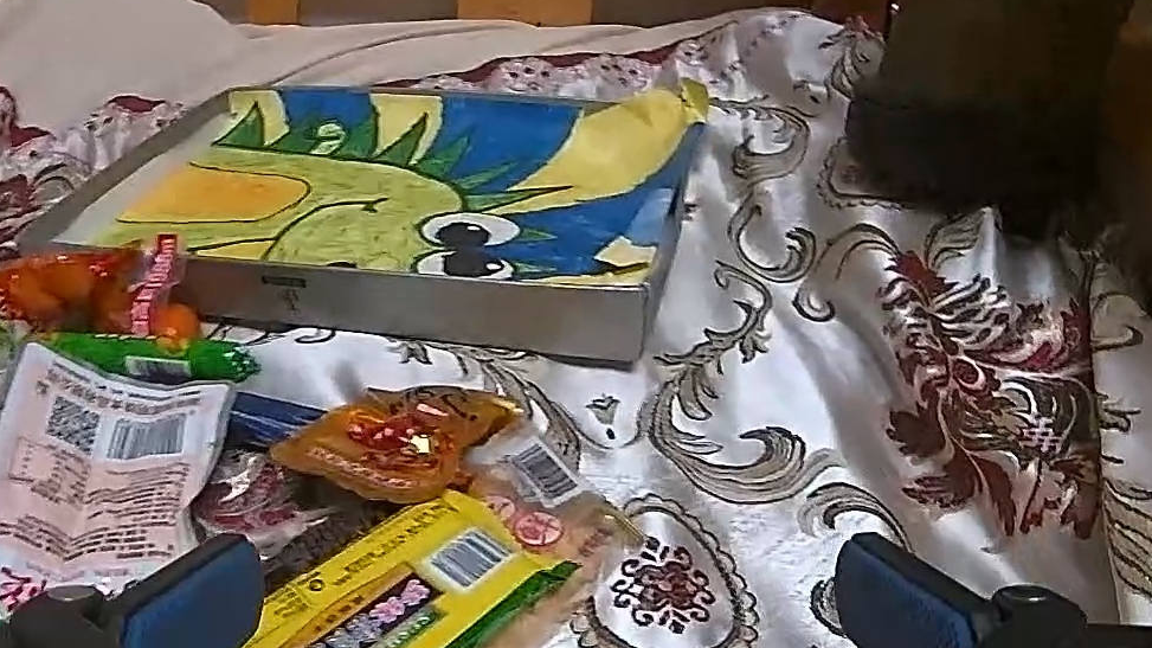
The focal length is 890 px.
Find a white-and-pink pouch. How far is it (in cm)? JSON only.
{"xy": [90, 483], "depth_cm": 28.9}
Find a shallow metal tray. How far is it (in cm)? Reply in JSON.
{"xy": [445, 308], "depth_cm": 38.4}
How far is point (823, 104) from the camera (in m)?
0.54
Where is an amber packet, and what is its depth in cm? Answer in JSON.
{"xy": [398, 448], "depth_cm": 30.8}
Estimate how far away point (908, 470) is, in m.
0.34
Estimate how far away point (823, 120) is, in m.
0.53
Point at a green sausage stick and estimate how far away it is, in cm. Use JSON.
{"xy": [161, 359], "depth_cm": 36.6}
